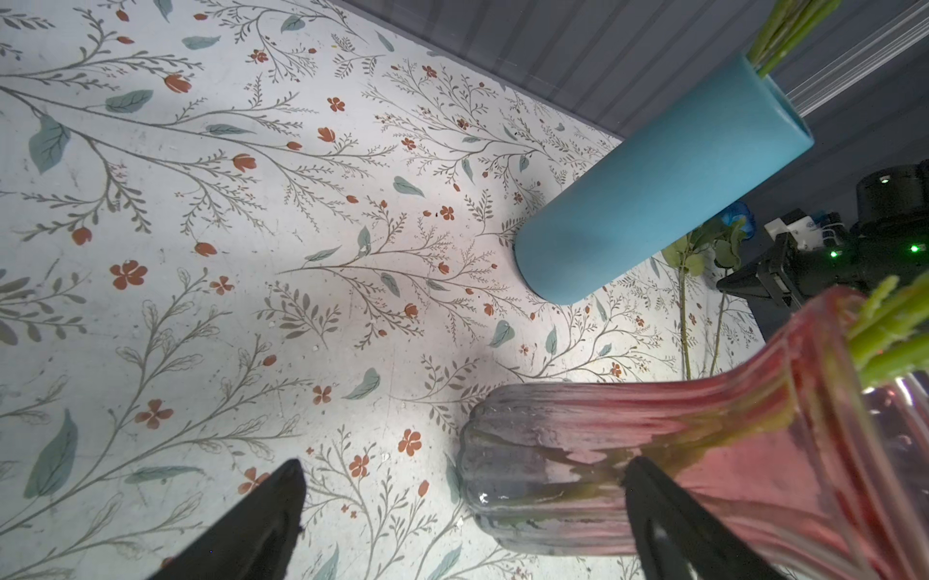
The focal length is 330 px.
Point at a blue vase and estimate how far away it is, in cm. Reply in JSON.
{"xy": [730, 134], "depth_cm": 19.4}
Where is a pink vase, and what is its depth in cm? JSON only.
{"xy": [798, 454], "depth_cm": 8.3}
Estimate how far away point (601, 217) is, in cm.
26.3
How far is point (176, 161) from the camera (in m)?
0.23
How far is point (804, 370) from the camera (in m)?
0.09
